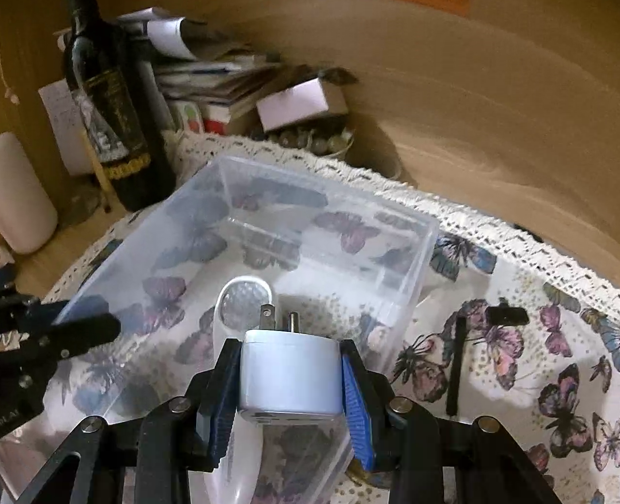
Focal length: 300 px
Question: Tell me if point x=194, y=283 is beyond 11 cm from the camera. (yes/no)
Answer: Yes

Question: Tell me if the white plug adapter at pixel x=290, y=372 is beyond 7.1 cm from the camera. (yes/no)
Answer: Yes

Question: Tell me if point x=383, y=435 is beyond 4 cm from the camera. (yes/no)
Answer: Yes

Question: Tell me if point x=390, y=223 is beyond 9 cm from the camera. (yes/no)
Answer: Yes

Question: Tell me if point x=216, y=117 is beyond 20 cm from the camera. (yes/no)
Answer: Yes

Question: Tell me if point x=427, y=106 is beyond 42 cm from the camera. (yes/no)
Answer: No

